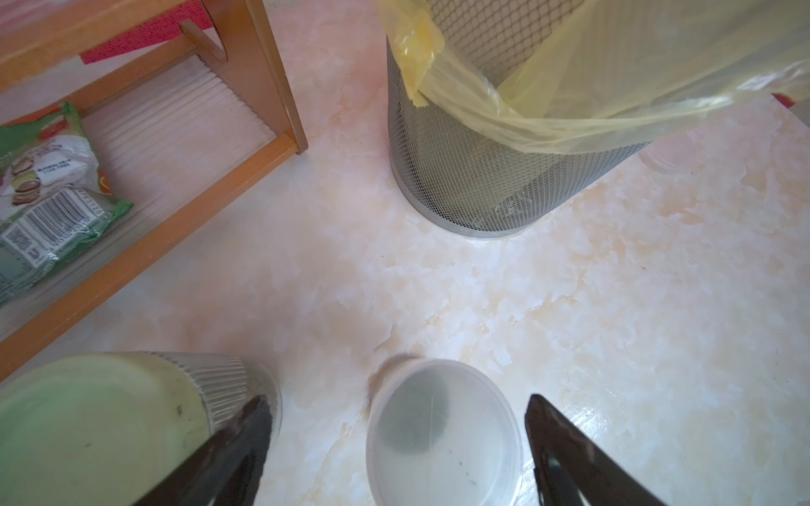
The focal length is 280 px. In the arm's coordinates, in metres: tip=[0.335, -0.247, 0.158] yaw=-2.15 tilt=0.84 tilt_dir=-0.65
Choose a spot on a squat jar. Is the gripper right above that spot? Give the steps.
Squat jar: pixel (87, 429)
Spot straight below the gripper: (385, 381)
Offset right in the picture ≈ -0.111 m
Offset up in the picture ≈ -0.008 m
Picture right, in the arm's axes = (cos(yaw), sin(yaw)) = (cos(-2.15), sin(-2.15)) = (-0.547, -0.837)
Picture up, in the arm's axes = (-sin(yaw), cos(yaw)) = (0.837, -0.547)
Move = offset right * picture right + offset up * picture up = -0.111 * (-0.547, -0.837) + (-0.008) * (0.837, -0.547) = (0.054, 0.097) m
New position = tip + move = (0.335, -0.247) + (0.054, 0.097) = (0.389, -0.150) m
Distance to move = sqrt(0.054^2 + 0.097^2) = 0.111 m
Lined up (within 0.02 m)? 0.111 >= 0.02, so no
